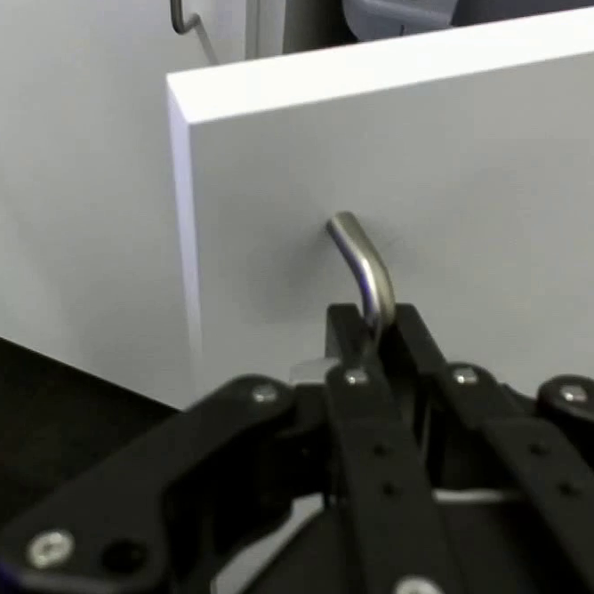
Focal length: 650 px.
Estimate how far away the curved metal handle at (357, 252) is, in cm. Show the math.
Actual size: about 2.9 cm
Opposite edges: (340, 211), (389, 327)
Size in the image = sqrt((389 - 340)^2 + (327 - 211)^2) = 126 px
Depth = focal length * actual size / size in the image = 650 * 2.9 / 126 = 15.0 cm
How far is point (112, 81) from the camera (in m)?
0.543
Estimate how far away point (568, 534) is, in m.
0.078
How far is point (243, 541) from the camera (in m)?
0.116
